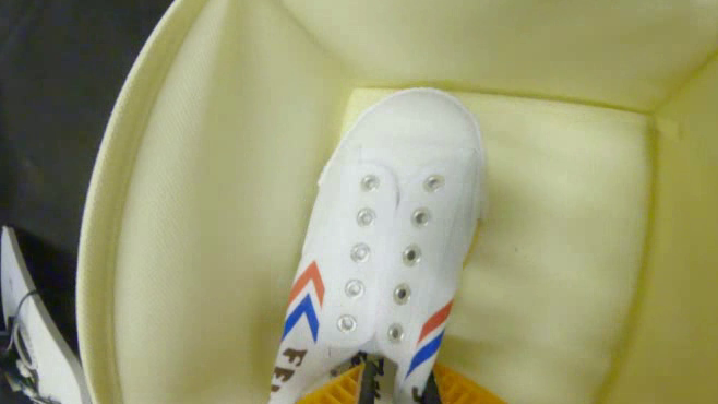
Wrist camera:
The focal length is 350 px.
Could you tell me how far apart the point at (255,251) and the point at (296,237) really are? Looks like 32 mm.
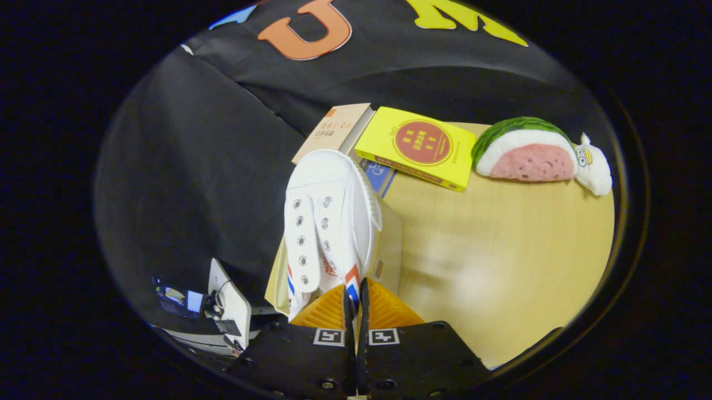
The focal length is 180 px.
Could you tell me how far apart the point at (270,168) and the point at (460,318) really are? Looks like 957 mm.
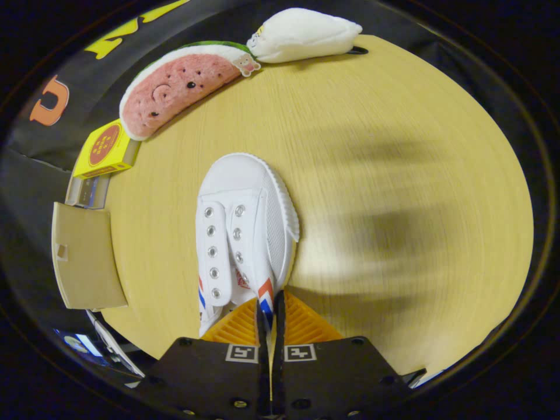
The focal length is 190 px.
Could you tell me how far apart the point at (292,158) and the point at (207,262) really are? Looks like 130 mm.
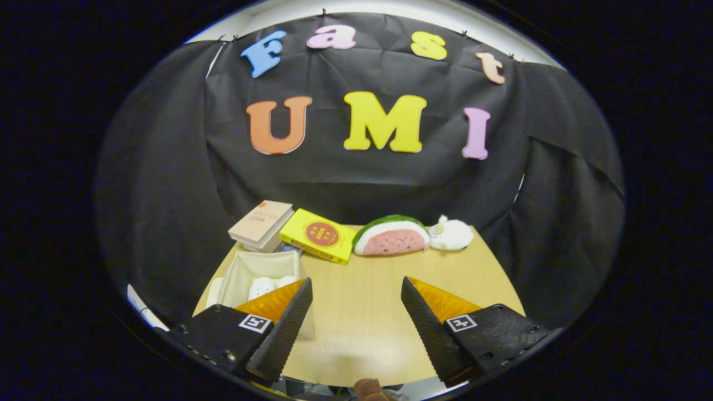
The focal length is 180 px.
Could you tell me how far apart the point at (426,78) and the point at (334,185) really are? Looks like 754 mm.
